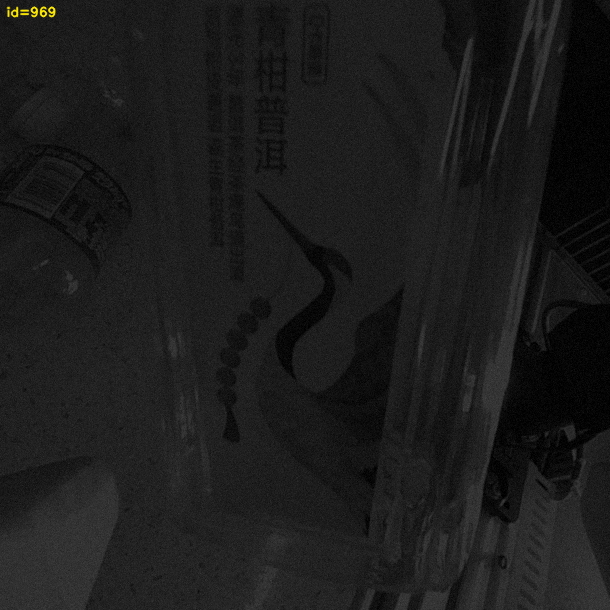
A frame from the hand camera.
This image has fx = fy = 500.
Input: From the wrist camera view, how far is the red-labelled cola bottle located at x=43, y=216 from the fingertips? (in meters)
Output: 0.198 meters
